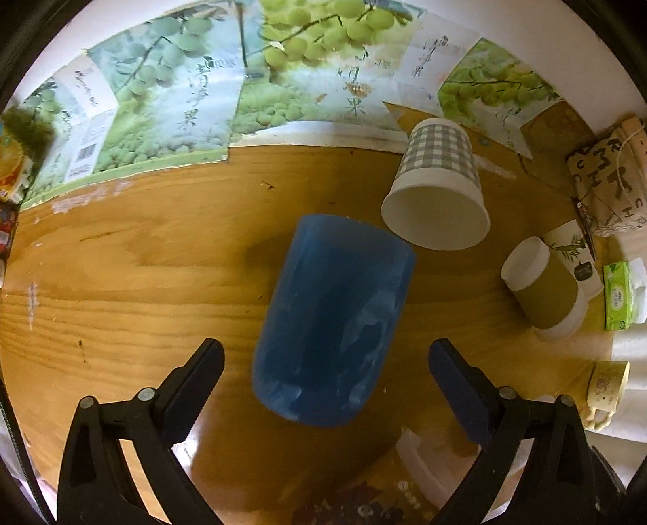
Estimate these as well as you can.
(1) How much is the width of the blue plastic cup at 340,292? Roughly is fine.
Solution: 6 cm
(2) How far off is the white frosted cup at 434,206 from whoever took this picture? Roughly is fine.
Solution: 13 cm
(3) what is distance of the blue plastic cup at 340,292 to the camera
Roughly is fine.
Solution: 11 cm
(4) Length of the straight line joining the white frosted cup at 434,206 and the blue plastic cup at 340,292? Roughly is fine.
Solution: 8 cm
